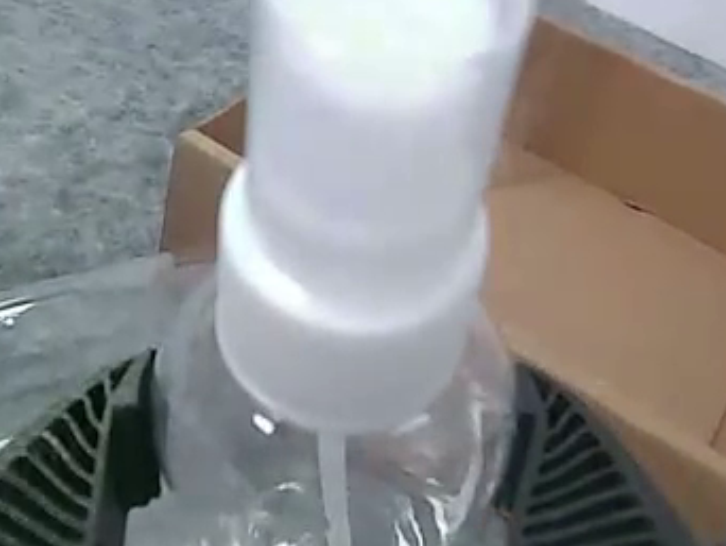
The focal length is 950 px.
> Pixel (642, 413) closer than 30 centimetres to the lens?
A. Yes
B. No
A. Yes
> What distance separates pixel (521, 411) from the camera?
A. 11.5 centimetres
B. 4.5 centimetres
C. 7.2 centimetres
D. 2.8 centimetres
A. 11.5 centimetres
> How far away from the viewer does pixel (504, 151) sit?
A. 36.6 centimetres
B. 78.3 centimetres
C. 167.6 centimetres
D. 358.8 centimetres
A. 36.6 centimetres
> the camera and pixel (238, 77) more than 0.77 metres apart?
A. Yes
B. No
B. No
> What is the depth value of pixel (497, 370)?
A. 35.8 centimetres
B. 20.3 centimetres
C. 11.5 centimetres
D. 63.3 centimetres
C. 11.5 centimetres
